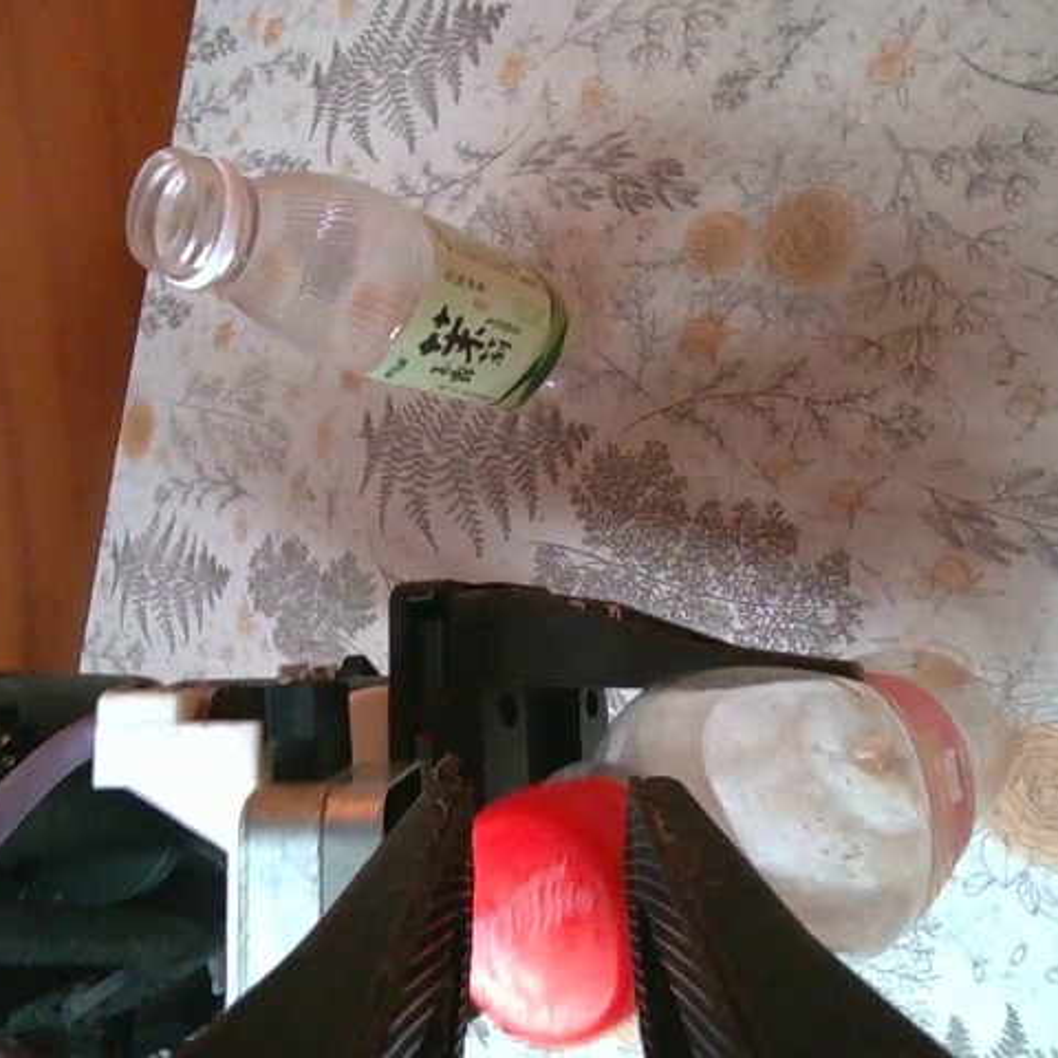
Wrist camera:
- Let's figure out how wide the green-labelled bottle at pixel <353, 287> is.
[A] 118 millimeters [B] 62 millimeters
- B
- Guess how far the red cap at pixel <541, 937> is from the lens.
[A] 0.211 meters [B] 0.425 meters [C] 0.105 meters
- C
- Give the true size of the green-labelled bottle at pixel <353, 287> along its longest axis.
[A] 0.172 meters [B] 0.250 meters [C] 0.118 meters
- A
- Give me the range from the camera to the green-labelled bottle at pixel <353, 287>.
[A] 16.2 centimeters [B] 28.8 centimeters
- B
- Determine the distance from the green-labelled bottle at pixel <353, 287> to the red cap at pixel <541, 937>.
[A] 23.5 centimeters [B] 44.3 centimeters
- A
